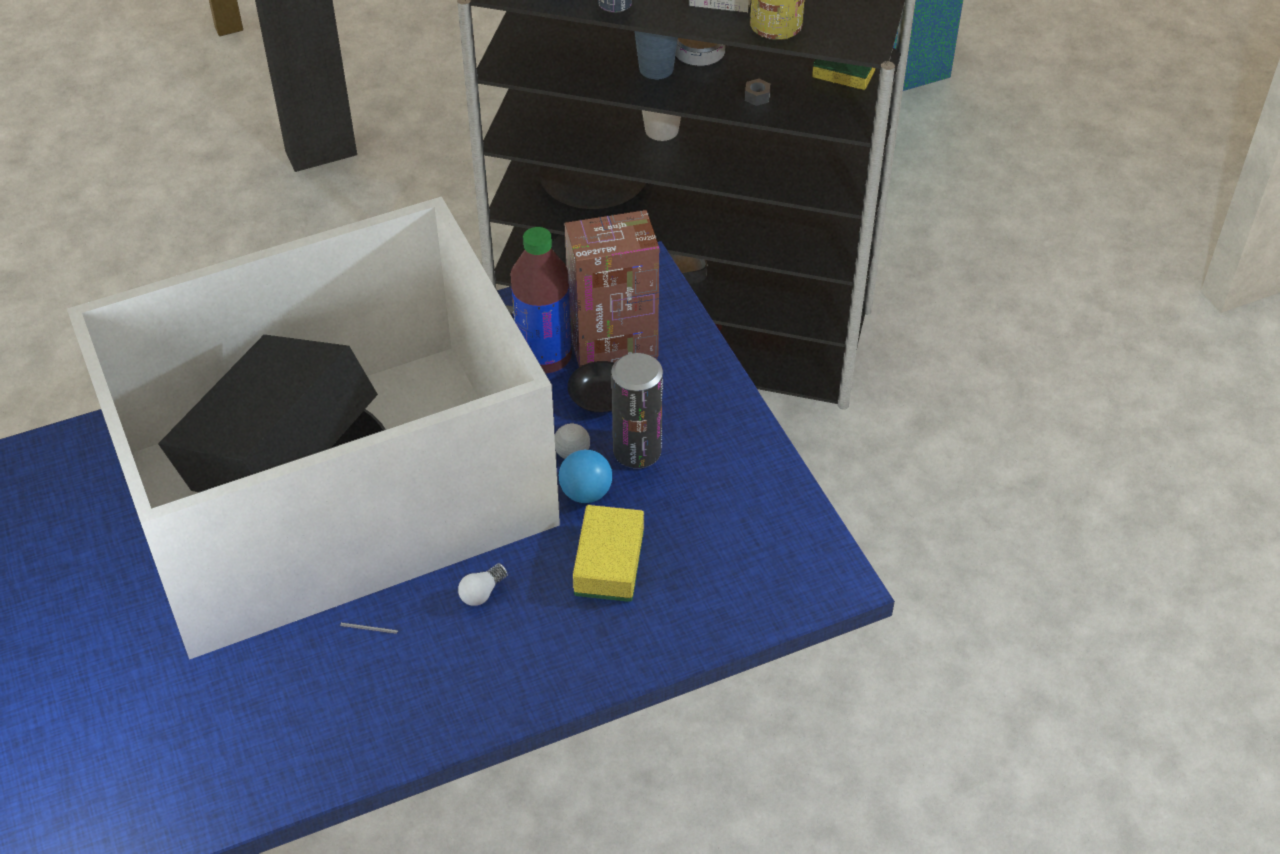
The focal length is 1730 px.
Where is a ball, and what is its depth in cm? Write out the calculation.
Location: (585, 476)
Edge pixels: (559, 476), (611, 476)
Size in the image = 611 - 559 = 52 px
Physical size: about 5.5 cm
Depth = focal length * physical size / size in the image = 1730 * 5.5 / 52 = 183.0 cm
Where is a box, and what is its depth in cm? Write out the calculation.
Location: (613, 286)
Edge pixels: (569, 291), (658, 285)
Size in the image = sqrt((658 - 569)^2 + (291 - 285)^2) = 89 px
Physical size: about 9.9 cm
Depth = focal length * physical size / size in the image = 1730 * 9.9 / 89 = 192.4 cm
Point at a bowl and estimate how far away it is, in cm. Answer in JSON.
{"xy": [592, 386], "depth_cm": 195.6}
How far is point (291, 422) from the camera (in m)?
1.694
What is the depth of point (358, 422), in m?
1.855
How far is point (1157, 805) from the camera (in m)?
2.629
